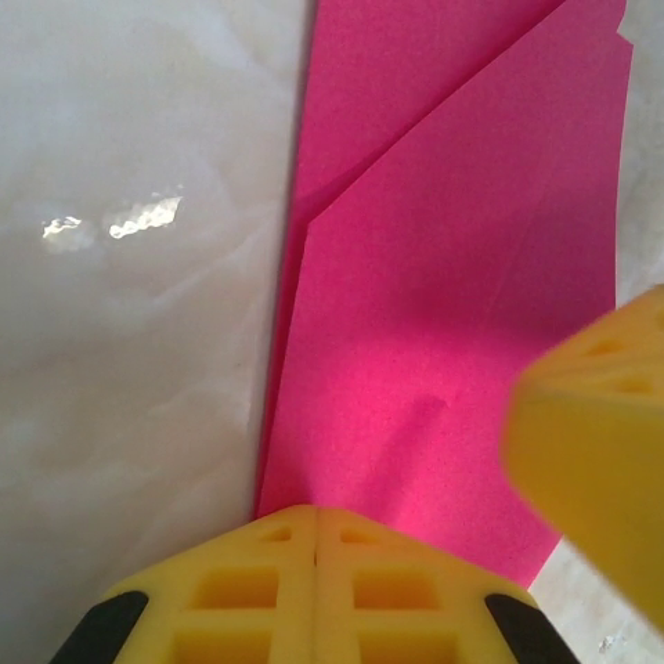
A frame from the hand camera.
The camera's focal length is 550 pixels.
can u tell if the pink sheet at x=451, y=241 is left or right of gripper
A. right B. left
A.
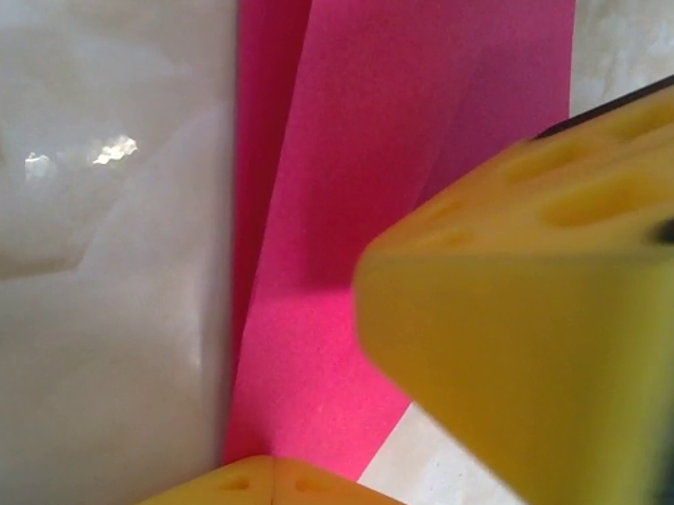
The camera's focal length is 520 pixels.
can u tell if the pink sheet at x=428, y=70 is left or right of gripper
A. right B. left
A.
